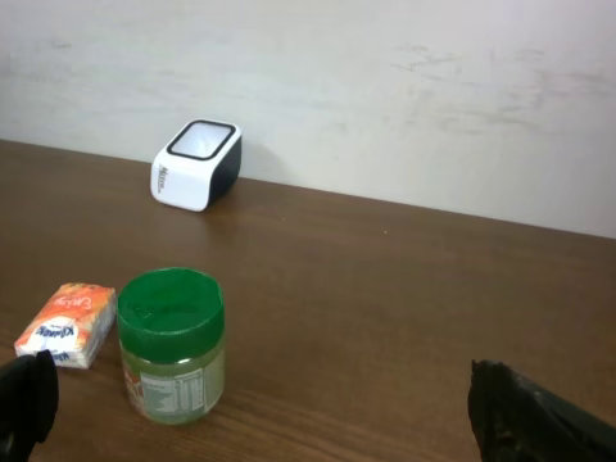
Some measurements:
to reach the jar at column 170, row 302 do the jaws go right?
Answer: No.
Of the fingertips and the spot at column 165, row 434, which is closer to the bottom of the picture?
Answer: The spot at column 165, row 434.
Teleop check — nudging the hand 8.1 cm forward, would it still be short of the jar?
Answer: Yes.
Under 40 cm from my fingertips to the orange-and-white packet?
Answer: Yes.
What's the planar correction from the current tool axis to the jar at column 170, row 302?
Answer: 5.1 cm to the left, 7.4 cm down.
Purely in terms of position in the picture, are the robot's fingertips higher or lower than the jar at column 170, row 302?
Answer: Lower.
